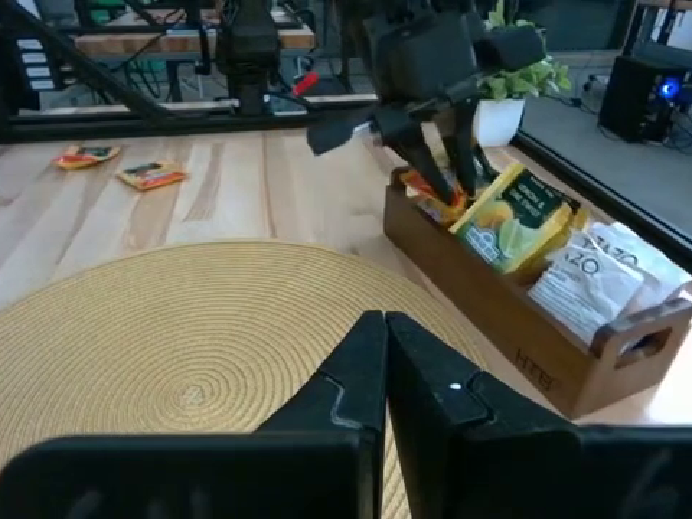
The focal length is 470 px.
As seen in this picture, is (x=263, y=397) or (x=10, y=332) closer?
(x=263, y=397)

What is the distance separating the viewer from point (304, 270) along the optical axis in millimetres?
399

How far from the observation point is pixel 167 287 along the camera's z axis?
0.376 meters

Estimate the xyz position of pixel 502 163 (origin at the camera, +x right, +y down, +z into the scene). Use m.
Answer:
(0.206, -0.126, 0.611)

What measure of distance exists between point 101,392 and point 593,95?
466.2 centimetres

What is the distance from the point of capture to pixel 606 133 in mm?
3460

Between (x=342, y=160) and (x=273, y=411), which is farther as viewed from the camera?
(x=342, y=160)

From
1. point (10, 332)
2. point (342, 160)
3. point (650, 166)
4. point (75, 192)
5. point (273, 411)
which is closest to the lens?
point (273, 411)

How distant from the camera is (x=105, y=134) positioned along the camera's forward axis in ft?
2.295

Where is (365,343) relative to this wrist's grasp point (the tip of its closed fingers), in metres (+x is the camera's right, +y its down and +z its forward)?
(-0.007, -0.003, -0.023)

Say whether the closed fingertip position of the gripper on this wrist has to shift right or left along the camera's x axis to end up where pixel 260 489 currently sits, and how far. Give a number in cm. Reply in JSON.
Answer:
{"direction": "left", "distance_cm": 1.8}

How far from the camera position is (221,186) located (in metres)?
0.546

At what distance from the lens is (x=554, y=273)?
0.953ft

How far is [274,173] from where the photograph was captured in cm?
58.1

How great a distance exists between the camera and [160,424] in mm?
264

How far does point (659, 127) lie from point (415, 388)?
3.977 metres

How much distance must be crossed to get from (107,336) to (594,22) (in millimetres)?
5169

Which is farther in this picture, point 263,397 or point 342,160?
point 342,160

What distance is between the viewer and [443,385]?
0.069 m

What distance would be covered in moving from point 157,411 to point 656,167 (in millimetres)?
3397

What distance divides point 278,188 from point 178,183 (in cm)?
12.2

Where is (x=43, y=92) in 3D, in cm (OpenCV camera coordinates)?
(-48.5, -26.7, 74.4)

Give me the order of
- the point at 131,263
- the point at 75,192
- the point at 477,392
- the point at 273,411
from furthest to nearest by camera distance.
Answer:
the point at 75,192
the point at 131,263
the point at 273,411
the point at 477,392

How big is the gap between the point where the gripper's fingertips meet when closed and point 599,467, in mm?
75

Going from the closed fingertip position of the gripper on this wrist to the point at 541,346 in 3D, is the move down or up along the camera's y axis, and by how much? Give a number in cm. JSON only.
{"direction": "down", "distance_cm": 3.5}

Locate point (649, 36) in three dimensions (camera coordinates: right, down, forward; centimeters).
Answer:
(226.2, -165.9, 342.9)

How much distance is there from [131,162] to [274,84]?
9.93 inches
